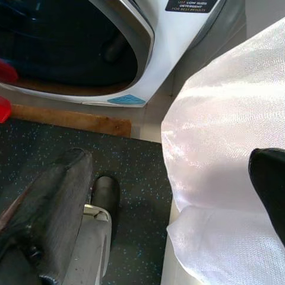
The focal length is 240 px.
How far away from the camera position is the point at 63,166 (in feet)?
0.243

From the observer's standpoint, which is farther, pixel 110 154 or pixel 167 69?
pixel 110 154

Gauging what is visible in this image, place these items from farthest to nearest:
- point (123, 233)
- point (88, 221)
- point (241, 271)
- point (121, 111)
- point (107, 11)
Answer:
1. point (121, 111)
2. point (123, 233)
3. point (88, 221)
4. point (107, 11)
5. point (241, 271)

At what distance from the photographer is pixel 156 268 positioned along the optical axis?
0.631m

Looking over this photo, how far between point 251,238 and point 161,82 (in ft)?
1.275

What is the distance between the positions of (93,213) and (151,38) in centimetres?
23.2

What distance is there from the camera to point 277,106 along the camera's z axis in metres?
0.144

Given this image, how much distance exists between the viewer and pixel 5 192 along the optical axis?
0.590 m

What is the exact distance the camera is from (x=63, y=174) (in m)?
0.070

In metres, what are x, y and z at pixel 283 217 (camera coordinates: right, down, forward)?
(0.049, 0.026, 0.085)

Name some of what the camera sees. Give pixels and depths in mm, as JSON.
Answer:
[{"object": "shiny white woven sack", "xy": [238, 119], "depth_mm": 177}]

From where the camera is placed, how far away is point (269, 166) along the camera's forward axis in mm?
90

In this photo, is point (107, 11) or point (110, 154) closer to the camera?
point (107, 11)

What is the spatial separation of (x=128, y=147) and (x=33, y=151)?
25.1cm

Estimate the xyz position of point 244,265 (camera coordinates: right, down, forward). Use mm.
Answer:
(52, 62, 123)

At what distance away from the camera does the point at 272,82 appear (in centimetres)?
15.5

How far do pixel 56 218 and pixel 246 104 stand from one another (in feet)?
0.504

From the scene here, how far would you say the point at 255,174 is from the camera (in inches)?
4.00
